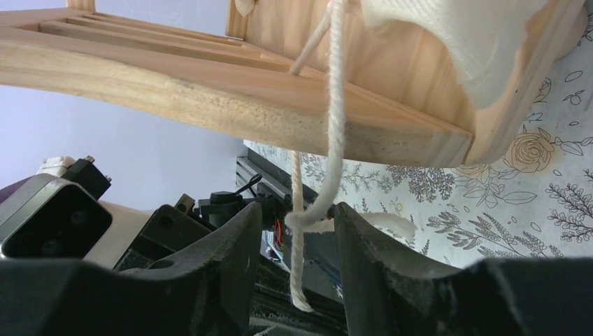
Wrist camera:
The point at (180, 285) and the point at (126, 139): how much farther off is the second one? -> Approx. 25.9 in.
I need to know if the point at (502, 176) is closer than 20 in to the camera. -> Yes.
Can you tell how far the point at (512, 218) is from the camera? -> Approx. 8.1 in.
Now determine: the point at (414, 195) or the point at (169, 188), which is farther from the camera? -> The point at (169, 188).
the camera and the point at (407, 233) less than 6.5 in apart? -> No.
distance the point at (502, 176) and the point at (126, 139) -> Approx. 29.5 in.
